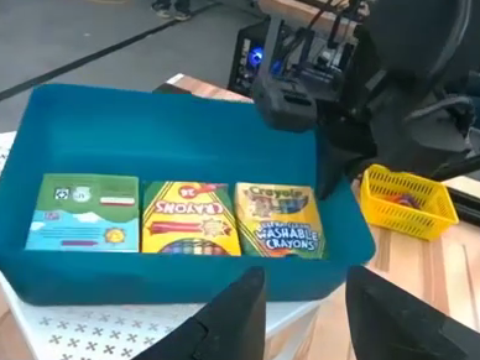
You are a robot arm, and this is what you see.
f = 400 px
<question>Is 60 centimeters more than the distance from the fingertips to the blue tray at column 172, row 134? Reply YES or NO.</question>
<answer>YES</answer>
